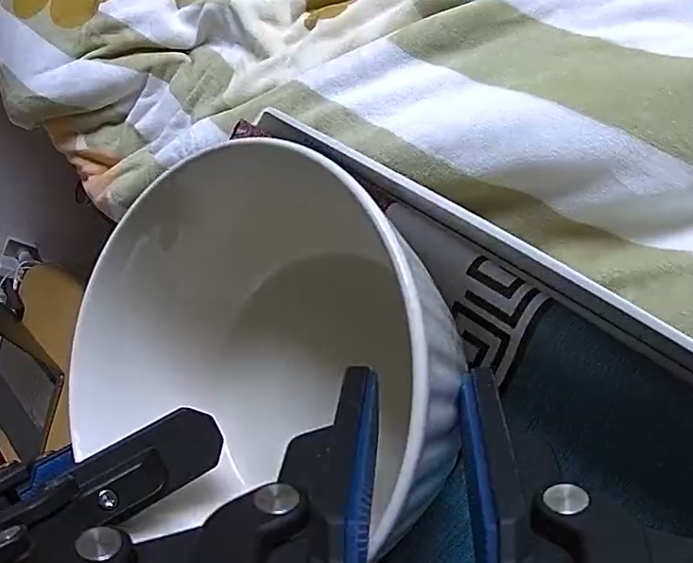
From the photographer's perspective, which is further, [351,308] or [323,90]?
[323,90]

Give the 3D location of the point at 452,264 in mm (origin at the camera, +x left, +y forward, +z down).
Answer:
(-31, 168, -5)

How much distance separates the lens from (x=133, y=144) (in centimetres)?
67.5

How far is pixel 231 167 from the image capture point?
14.8cm

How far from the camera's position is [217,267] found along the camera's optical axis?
0.17 metres

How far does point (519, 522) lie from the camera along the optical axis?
76 mm

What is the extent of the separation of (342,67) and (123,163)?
344mm

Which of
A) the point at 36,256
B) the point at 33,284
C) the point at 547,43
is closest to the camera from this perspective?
the point at 547,43

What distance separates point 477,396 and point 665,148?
0.873 ft

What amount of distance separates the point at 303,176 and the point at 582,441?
0.10m

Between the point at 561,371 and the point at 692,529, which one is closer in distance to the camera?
the point at 692,529

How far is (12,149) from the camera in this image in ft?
3.60

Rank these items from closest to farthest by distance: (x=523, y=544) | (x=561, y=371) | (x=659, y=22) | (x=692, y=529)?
1. (x=523, y=544)
2. (x=692, y=529)
3. (x=561, y=371)
4. (x=659, y=22)

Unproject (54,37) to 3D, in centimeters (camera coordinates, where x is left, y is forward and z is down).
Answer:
(42.2, 69.3, -33.0)

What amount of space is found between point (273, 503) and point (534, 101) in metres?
0.34

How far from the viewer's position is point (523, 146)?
349 millimetres

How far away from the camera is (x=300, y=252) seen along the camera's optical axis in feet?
0.57

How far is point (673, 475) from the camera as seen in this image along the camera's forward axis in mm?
122

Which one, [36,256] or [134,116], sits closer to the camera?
[134,116]

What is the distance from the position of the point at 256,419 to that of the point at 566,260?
23.5cm

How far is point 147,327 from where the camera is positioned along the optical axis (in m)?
0.17

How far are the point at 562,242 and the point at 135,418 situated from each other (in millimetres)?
275

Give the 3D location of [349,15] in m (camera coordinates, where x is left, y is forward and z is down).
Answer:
(0.002, 0.502, -0.246)
